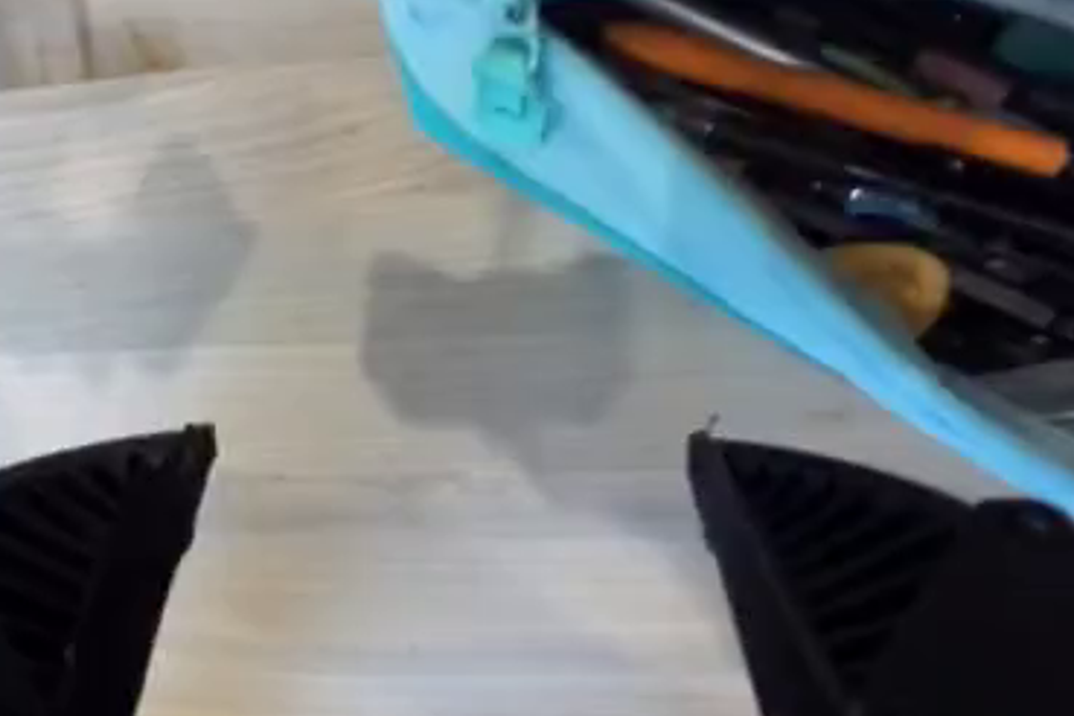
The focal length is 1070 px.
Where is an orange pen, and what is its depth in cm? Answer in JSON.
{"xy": [673, 53], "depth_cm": 26.3}
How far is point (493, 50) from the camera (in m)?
0.224
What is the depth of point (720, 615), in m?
0.341
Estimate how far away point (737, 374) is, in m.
0.323
